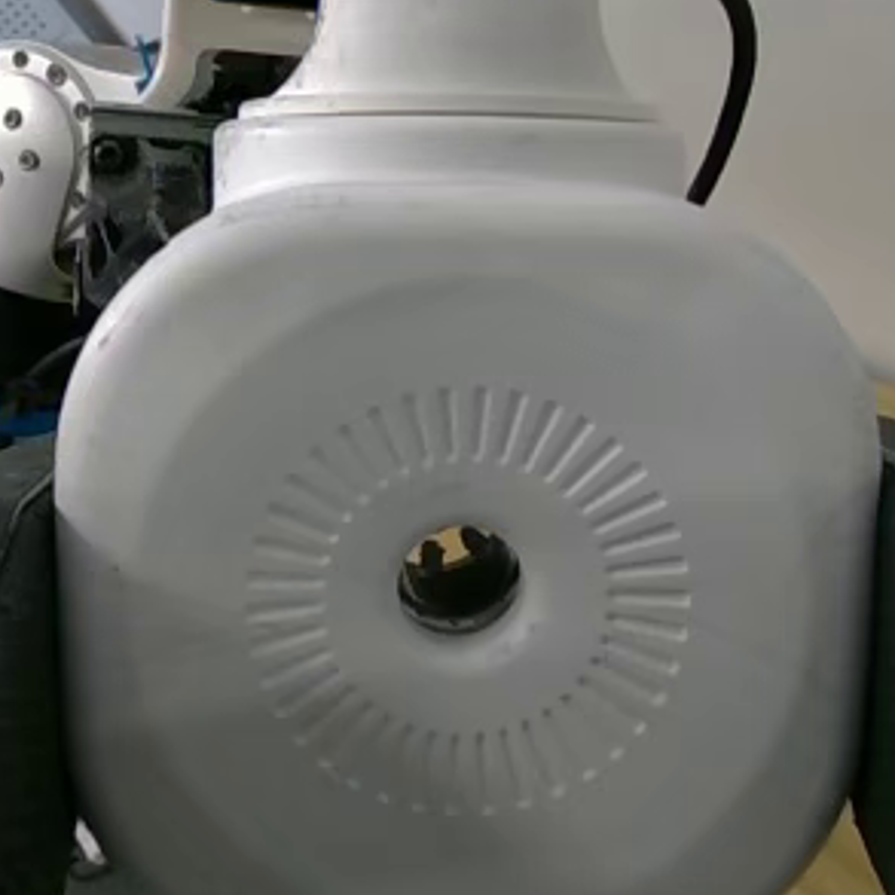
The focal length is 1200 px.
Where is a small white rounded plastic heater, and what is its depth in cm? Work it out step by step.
Pixel: (465, 487)
Endpoints: (59, 459), (878, 459)
Apparent size = 878 - 59 = 819 px
Actual size ≈ 5.6 cm
Distance = focal length · actual size / apparent size = 1200 · 5.6 / 819 = 8.2 cm
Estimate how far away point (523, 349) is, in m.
0.079
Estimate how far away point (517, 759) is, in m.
0.081
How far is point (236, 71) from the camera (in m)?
0.247
